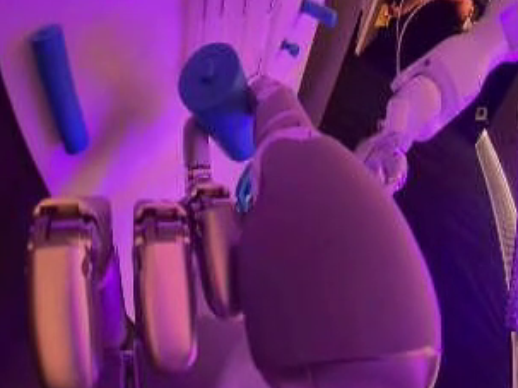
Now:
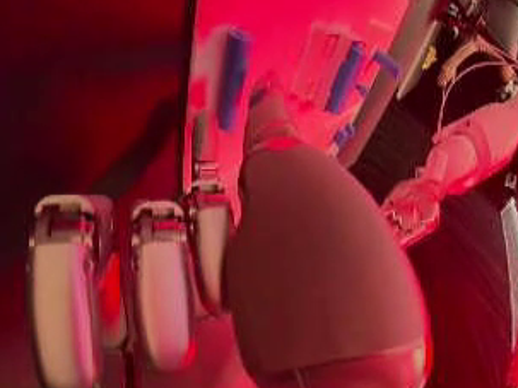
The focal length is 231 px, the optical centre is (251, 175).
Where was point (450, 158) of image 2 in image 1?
[412, 103]
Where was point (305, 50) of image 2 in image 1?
[185, 13]
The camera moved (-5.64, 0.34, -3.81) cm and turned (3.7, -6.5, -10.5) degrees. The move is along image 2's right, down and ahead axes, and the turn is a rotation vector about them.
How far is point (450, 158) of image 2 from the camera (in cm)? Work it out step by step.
Match in image 1: (412, 103)
Lens distortion: too large to triangulate
Depth: about 33.4 cm
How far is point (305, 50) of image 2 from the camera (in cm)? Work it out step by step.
Match in image 1: (185, 13)
Lens distortion: too large to triangulate
Depth: about 17.8 cm
